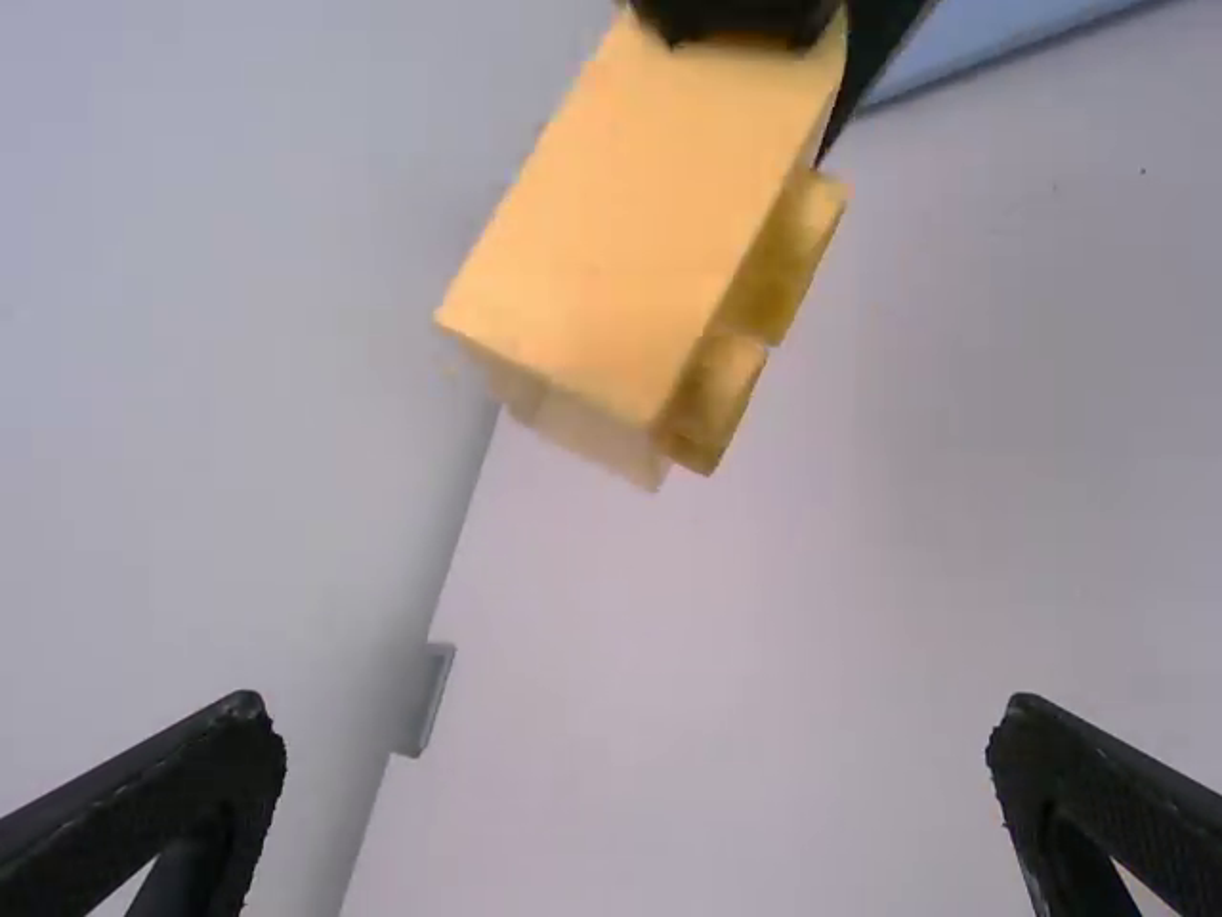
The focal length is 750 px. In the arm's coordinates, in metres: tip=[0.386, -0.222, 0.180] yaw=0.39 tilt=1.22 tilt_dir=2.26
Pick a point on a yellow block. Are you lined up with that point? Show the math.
Yellow block: pixel (652, 249)
Going straight down, the gripper lands at: (1071, 901)
Gap right in the picture ≈ 0.040 m (as if seen from straight overhead; perspective puts the point's pixel left of the landing spot)
Gap up in the picture ≈ 0.017 m
Picture right, in the arm's axes = (cos(yaw), sin(yaw)) = (cos(0.39), sin(0.39)) = (0.925, 0.380)
Picture up, in the arm's axes = (-sin(yaw), cos(yaw)) = (-0.380, 0.925)
Move = gap right · picture right + gap up · picture up = 0.040 · (0.925, 0.380) + 0.017 · (-0.380, 0.925) = (0.031, 0.031) m
Target = tip + move = (0.386, -0.222) + (0.031, 0.031) = (0.417, -0.191) m
Distance to move = √(0.031² + 0.031²) = 0.044 m
Lined up (within 0.02 m)? 0.044 ≥ 0.02, so no
